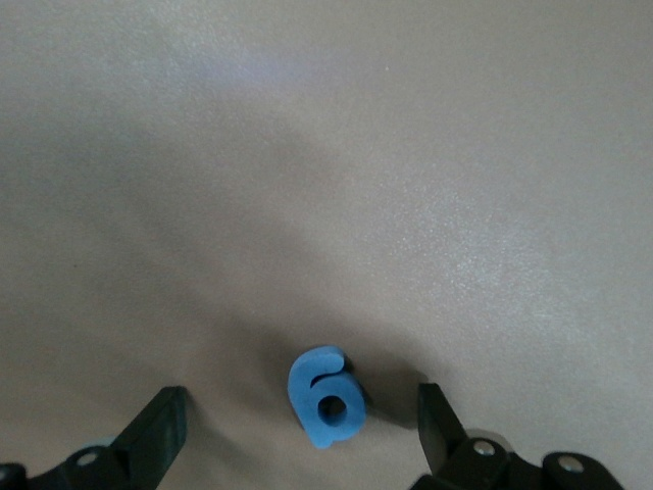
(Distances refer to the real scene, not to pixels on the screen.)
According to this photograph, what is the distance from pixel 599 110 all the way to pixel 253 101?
12.3cm

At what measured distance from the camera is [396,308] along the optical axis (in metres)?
0.14

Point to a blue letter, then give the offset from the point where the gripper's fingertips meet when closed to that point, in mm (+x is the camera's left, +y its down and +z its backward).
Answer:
(327, 398), offset (-10, -4, 20)

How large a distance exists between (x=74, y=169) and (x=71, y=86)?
2.8cm

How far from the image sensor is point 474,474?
94mm

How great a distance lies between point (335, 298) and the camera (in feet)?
0.47

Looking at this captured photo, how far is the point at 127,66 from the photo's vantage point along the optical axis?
0.13 m

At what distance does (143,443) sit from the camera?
11.5 cm

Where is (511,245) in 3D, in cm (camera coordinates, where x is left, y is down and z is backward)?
(-6.7, 0.0, -14.4)

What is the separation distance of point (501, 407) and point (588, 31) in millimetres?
140

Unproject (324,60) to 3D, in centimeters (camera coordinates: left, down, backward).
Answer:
(0.1, -6.4, -13.5)

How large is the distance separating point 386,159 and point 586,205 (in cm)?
7.6

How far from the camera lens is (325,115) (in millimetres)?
137

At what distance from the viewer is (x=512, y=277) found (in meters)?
0.14

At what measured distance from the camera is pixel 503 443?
0.15 metres
